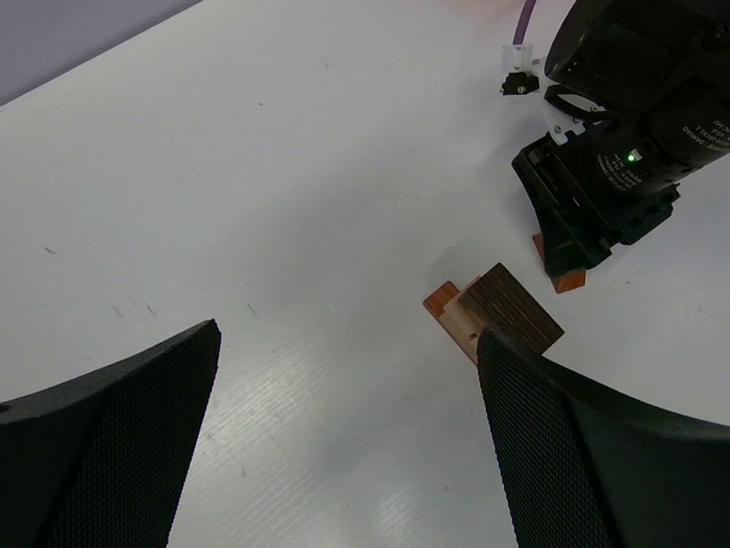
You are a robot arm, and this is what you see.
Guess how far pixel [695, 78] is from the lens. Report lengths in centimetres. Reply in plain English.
The range from the camera to pixel [695, 78] is 23 cm.
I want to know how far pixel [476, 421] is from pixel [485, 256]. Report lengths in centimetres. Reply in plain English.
The distance separating pixel [476, 421] and pixel [485, 256] is roughly 15 cm.
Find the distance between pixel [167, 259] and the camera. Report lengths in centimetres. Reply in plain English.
Pixel [167, 259] lies at roughly 40 cm from the camera.
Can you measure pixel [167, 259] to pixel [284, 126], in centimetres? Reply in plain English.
The straight-line distance between pixel [167, 259] and pixel [284, 126] is 17 cm.
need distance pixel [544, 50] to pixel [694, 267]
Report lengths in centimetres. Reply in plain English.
Pixel [544, 50] and pixel [694, 267] are 27 cm apart.
